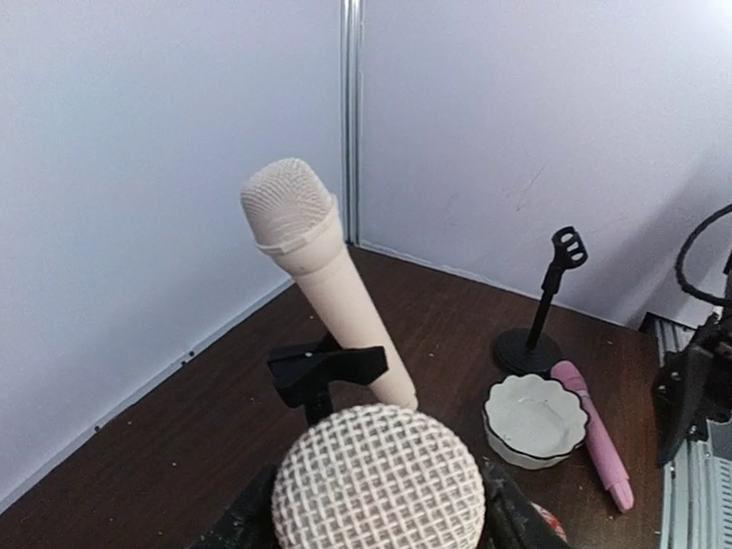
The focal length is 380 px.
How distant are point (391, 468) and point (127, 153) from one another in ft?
1.70

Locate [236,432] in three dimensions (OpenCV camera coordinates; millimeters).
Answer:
(-181, 190, 451)

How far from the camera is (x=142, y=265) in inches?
18.84

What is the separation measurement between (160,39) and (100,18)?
0.314 ft

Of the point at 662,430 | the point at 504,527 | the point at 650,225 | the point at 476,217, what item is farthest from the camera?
the point at 476,217

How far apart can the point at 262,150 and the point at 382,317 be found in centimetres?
36.1

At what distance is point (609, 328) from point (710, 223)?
0.950ft

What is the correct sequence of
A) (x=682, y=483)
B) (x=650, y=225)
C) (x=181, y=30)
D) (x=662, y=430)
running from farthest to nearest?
(x=650, y=225)
(x=181, y=30)
(x=682, y=483)
(x=662, y=430)

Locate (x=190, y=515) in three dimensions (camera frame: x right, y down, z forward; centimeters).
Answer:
(-20.8, 25.7, 34.5)

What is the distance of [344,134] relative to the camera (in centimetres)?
81.8

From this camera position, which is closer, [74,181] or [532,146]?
[74,181]

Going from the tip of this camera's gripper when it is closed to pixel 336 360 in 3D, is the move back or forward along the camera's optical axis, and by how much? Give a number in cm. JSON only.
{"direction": "forward", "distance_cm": 16.0}

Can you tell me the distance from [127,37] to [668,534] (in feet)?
2.94

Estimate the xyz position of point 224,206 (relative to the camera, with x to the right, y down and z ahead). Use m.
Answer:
(-0.249, -0.130, 0.591)

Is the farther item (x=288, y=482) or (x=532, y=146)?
(x=532, y=146)

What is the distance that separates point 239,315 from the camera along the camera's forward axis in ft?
2.21

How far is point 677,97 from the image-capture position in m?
0.46

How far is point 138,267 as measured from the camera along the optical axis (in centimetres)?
47.3

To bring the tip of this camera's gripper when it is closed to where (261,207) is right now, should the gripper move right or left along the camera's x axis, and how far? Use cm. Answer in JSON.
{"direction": "left", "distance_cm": 5.7}

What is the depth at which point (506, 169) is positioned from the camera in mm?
703

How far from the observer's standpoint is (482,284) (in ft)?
2.51

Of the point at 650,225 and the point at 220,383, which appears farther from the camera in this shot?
the point at 650,225

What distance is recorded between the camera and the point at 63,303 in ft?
1.24

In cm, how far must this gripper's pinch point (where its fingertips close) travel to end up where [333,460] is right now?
3.3

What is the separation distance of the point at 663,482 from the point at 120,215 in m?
0.80

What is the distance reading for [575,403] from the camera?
17.39 inches

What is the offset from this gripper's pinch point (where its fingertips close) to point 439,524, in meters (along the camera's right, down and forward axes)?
(0.011, -0.008, -0.031)
